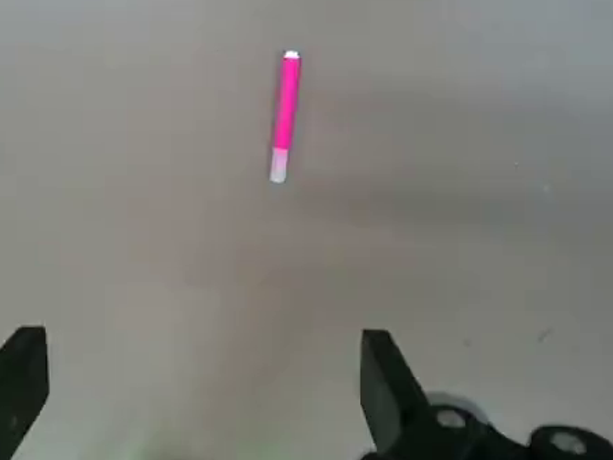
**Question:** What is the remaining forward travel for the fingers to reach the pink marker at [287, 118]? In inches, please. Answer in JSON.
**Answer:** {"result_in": 15}

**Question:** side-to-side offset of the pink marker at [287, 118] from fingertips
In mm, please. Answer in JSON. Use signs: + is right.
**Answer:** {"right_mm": 53}

